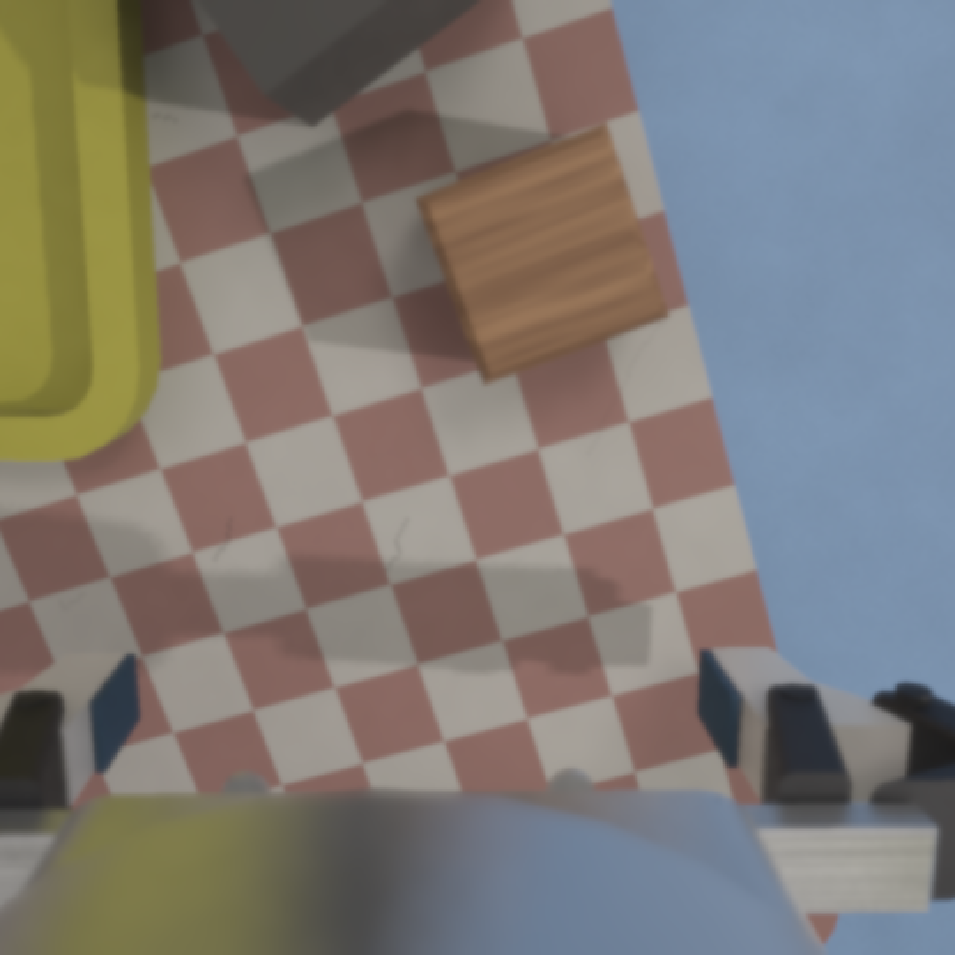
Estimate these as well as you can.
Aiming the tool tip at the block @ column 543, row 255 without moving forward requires 0.017 m to the right and 0.064 m up.
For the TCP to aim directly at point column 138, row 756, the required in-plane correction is 0.050 m to the left and 0.022 m down.
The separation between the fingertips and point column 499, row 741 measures 0.028 m.
